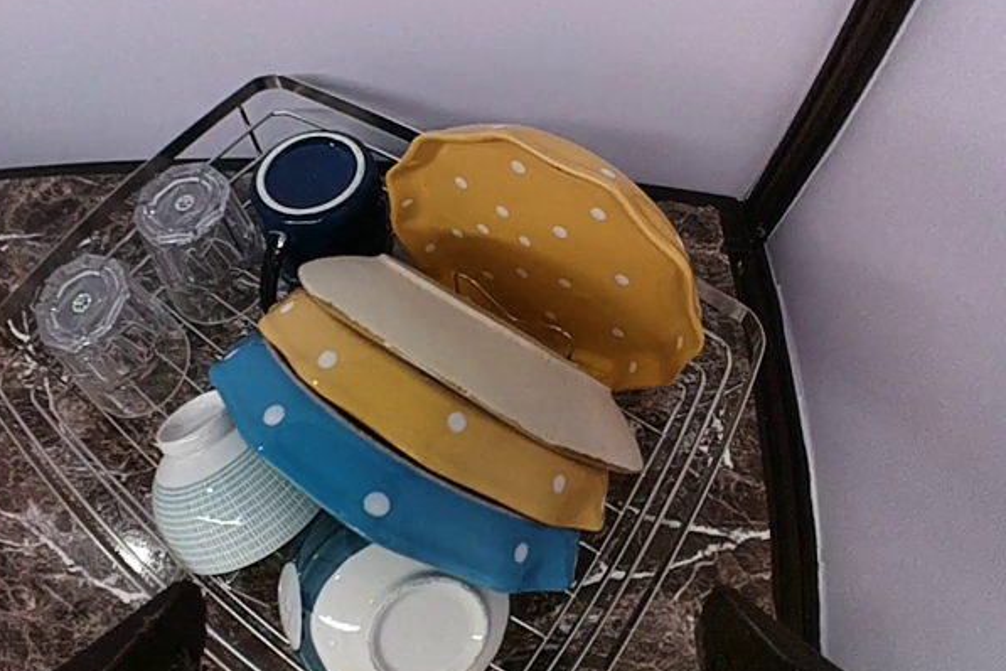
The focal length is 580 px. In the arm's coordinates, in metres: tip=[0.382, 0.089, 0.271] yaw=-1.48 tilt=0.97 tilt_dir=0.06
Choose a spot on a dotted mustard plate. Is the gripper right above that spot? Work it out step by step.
Dotted mustard plate: pixel (518, 214)
Where the gripper would land: (440, 632)
Error right in the image ≈ 0.040 m
Error up in the image ≈ 0.199 m
Image right, in the arm's axes = (cos(yaw), sin(yaw)) = (cos(-1.48), sin(-1.48)) = (0.091, -0.996)
Image up, in the arm's axes = (-sin(yaw), cos(yaw)) = (0.996, 0.091)
Move = error right * image right + error up * image up = 0.040 * (0.091, -0.996) + 0.199 * (0.996, 0.091) = (0.202, -0.022) m
Goal = tip + move = (0.382, 0.089) + (0.202, -0.022) = (0.584, 0.067) m
Distance to move = sqrt(0.202^2 + (-0.022)^2) = 0.203 m
Lined up (within 0.02 m)? 0.203 >= 0.02, so no
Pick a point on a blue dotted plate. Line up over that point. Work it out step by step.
Blue dotted plate: pixel (401, 508)
Where the gripper would land: (440, 632)
Error right in the image ≈ -0.013 m
Error up in the image ≈ 0.039 m
Image right, in the arm's axes = (cos(yaw), sin(yaw)) = (cos(-1.48), sin(-1.48)) = (0.091, -0.996)
Image up, in the arm's axes = (-sin(yaw), cos(yaw)) = (0.996, 0.091)
Move = error right * image right + error up * image up = -0.013 * (0.091, -0.996) + 0.039 * (0.996, 0.091) = (0.038, 0.016) m
Goal = tip + move = (0.382, 0.089) + (0.038, 0.016) = (0.420, 0.105) m
Distance to move = sqrt(0.038^2 + 0.016^2) = 0.041 m
Lined up before moving (within 0.02 m)? 0.041 >= 0.02, so no
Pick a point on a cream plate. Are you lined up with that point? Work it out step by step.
Cream plate: pixel (491, 365)
Where the gripper would land: (440, 632)
Error right in the image ≈ 0.018 m
Error up in the image ≈ 0.094 m
Image right, in the arm's axes = (cos(yaw), sin(yaw)) = (cos(-1.48), sin(-1.48)) = (0.091, -0.996)
Image up, in the arm's axes = (-sin(yaw), cos(yaw)) = (0.996, 0.091)
Move = error right * image right + error up * image up = 0.018 * (0.091, -0.996) + 0.094 * (0.996, 0.091) = (0.095, -0.009) m
Goal = tip + move = (0.382, 0.089) + (0.095, -0.009) = (0.477, 0.080) m
Distance to move = sqrt(0.095^2 + (-0.009)^2) = 0.095 m
Lined up (within 0.02 m)? 0.095 >= 0.02, so no
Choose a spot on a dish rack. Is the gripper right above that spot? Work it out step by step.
Dish rack: pixel (565, 639)
Where the gripper would land: (440, 632)
Error right in the image ≈ 0.079 m
Error up in the image ≈ -0.006 m
Image right, in the arm's axes = (cos(yaw), sin(yaw)) = (cos(-1.48), sin(-1.48)) = (0.091, -0.996)
Image up, in the arm's axes = (-sin(yaw), cos(yaw)) = (0.996, 0.091)
Move = error right * image right + error up * image up = 0.079 * (0.091, -0.996) + (-0.006) * (0.996, 0.091) = (0.001, -0.079) m
Goal = tip + move = (0.382, 0.089) + (0.001, -0.079) = (0.383, 0.010) m
Distance to move = sqrt(0.001^2 + (-0.079)^2) = 0.079 m
Lined up (within 0.02 m)? 0.079 >= 0.02, so no
